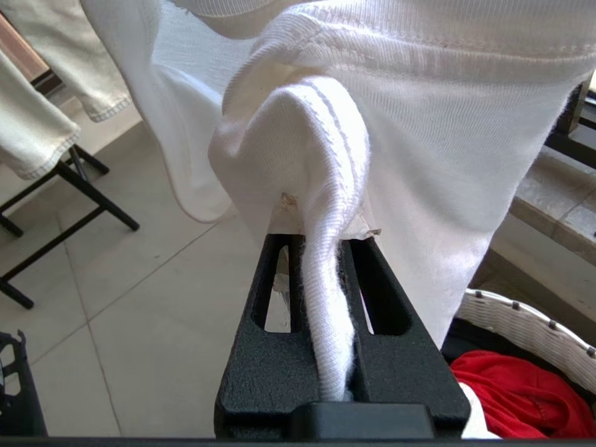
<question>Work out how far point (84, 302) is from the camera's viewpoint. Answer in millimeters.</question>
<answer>1163 millimeters</answer>
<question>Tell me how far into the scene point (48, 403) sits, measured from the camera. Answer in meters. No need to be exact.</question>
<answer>1.00 meters</answer>
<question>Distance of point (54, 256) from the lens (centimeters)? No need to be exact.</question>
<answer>133 centimeters</answer>
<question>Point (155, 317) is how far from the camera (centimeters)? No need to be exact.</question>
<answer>105 centimeters</answer>
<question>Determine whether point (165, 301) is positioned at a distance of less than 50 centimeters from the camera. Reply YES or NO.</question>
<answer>NO</answer>
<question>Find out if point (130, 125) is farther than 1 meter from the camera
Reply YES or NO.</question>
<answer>YES</answer>
